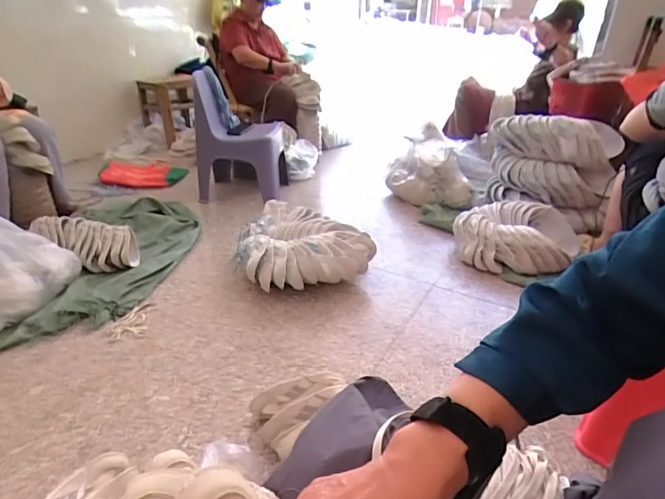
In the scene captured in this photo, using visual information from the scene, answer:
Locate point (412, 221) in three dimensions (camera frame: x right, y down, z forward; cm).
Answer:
(36.1, -12.4, 196.9)

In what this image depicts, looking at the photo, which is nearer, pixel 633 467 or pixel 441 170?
pixel 633 467

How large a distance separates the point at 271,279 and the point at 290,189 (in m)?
1.082

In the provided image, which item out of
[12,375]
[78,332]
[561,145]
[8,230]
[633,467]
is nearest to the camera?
[633,467]

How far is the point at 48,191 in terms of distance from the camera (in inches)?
70.35

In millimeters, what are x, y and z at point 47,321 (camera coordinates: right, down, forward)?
(-835, 210, 1283)

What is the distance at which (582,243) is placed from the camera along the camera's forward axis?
1726mm

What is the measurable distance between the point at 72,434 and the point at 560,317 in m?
1.042

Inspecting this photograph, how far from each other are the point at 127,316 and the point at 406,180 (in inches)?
54.28

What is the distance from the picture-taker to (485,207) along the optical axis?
5.845ft

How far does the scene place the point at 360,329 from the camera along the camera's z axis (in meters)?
1.300

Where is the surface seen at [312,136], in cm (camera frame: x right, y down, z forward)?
(-12.7, -73.1, 283.9)

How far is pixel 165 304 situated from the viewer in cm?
140.2

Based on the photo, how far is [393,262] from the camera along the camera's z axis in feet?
5.433

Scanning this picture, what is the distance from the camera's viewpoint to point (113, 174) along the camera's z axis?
7.873 feet

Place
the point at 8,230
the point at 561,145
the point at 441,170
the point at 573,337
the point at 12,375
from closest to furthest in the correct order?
the point at 573,337 < the point at 12,375 < the point at 8,230 < the point at 561,145 < the point at 441,170

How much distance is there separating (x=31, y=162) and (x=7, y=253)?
0.527 m

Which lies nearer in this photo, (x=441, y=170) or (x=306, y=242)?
(x=306, y=242)

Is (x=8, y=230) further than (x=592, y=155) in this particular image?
No

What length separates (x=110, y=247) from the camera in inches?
59.94

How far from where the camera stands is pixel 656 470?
24.2 centimetres

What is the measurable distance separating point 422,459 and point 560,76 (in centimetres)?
225.0

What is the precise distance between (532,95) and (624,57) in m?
0.625
